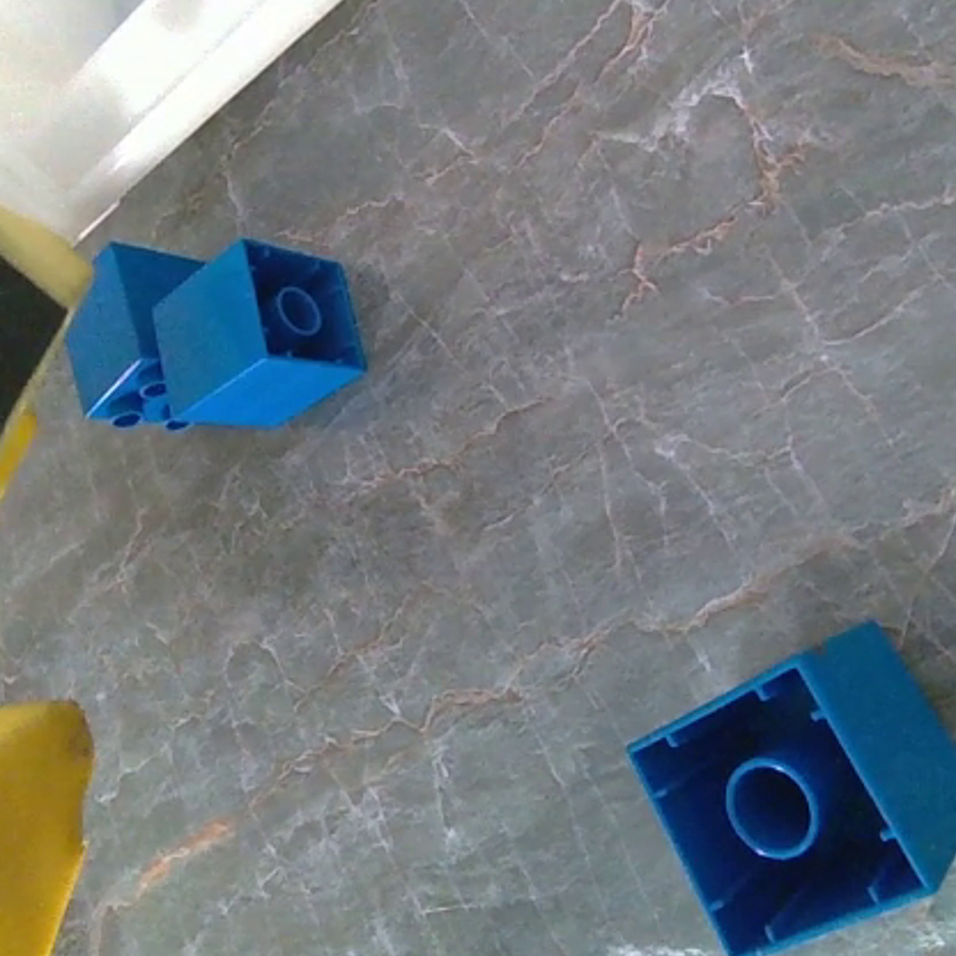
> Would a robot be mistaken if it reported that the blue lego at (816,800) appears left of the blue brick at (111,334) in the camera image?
yes
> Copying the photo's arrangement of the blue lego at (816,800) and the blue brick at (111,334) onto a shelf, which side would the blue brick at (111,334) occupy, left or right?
left
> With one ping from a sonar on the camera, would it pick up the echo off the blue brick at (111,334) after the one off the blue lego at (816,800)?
yes
